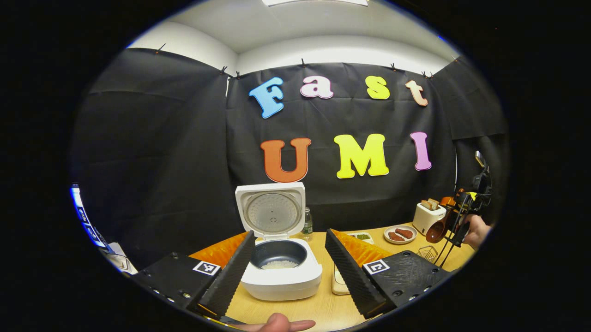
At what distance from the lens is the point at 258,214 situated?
1.528ft

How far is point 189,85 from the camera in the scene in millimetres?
613

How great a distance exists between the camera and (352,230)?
31.72 inches

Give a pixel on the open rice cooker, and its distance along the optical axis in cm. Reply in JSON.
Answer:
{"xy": [280, 258], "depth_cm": 44.8}

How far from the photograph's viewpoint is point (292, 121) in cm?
90.1

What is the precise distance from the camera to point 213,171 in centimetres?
80.6

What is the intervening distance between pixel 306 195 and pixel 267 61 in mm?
1337

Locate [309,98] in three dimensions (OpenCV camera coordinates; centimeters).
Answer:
(10.0, -51.5, 87.8)

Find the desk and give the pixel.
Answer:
[323,309]

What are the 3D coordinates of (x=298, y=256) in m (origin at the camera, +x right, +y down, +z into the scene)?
(0.014, 0.357, 0.427)

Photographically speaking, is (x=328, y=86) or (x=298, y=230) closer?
(x=298, y=230)

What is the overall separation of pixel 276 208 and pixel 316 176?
1.476 ft

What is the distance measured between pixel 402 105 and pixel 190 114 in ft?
4.412

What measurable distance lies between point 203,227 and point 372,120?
126.6cm

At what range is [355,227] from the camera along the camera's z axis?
2.633 ft

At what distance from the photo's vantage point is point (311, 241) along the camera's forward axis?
64.1 cm

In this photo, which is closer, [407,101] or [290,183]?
[290,183]

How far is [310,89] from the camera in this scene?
872mm
